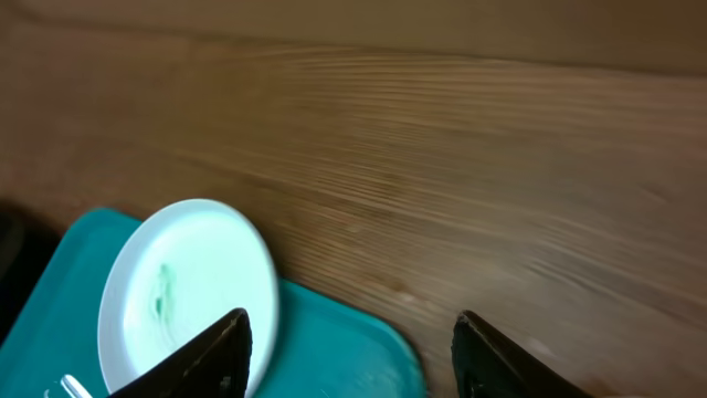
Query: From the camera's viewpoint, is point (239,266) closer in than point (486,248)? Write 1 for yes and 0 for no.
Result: 0
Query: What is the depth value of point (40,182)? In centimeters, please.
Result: 47.6 cm
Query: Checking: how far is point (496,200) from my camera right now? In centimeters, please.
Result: 27.2 cm
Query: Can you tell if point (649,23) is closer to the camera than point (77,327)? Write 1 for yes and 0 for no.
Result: 1
